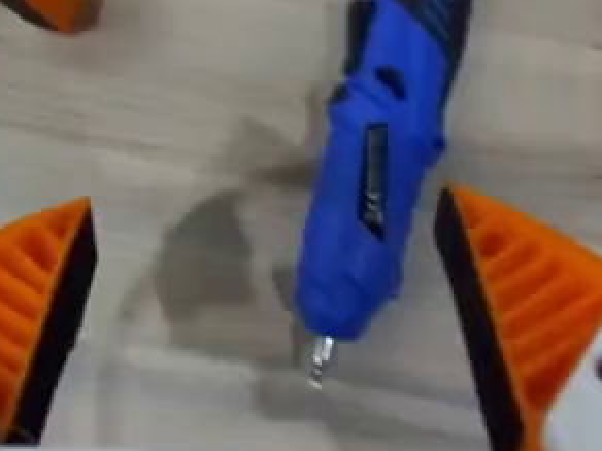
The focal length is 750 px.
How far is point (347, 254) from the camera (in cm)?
32.3
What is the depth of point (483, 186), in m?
0.365
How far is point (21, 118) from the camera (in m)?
0.372
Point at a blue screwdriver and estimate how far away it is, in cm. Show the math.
Position in the image: (384, 149)
Opposite edges: (330, 129), (441, 151)
Apparent size = √((441 - 330)² + (151 - 129)²) = 113 px
Real size ≈ 5.1 cm
Distance = focal length · real size / apparent size = 750 · 5.1 / 113 = 33.8 cm
